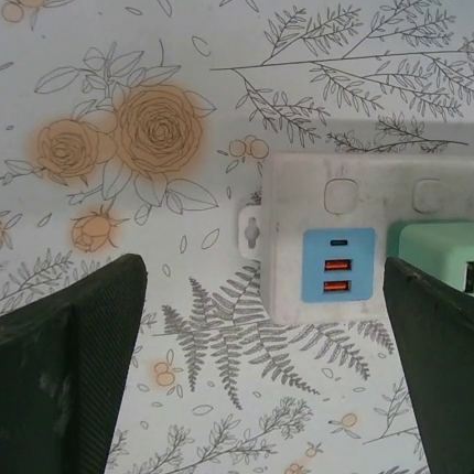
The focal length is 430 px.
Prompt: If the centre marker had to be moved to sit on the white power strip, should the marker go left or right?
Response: Right

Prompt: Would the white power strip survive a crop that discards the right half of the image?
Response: No

